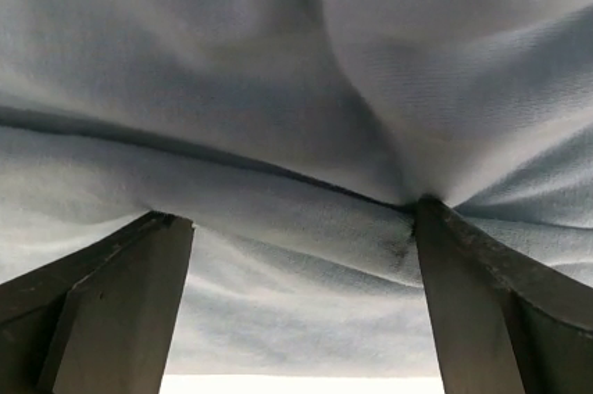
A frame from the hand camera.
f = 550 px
Give me the depth of the cloth at (247,22). [centimetres] Tell me briefly. -> About 10.5 cm.
Please check if the fingers are aligned to the cloth at (247,22) within 5 cm. -> no
